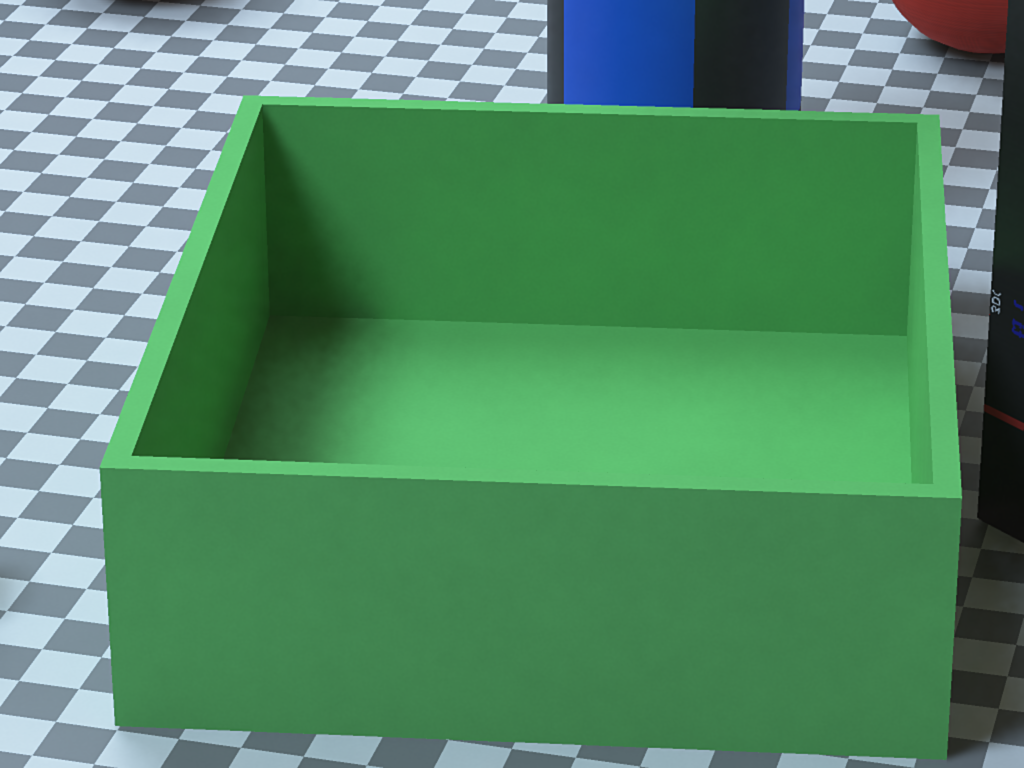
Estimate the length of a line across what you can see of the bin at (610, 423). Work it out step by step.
Actual size: about 17.4 cm
Endpoints: (124, 404), (957, 437)
Apparent size = sqrt((957 - 124)^2 + (437 - 404)^2) = 834 px
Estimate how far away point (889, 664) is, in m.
0.758
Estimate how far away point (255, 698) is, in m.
0.774
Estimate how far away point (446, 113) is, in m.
0.923
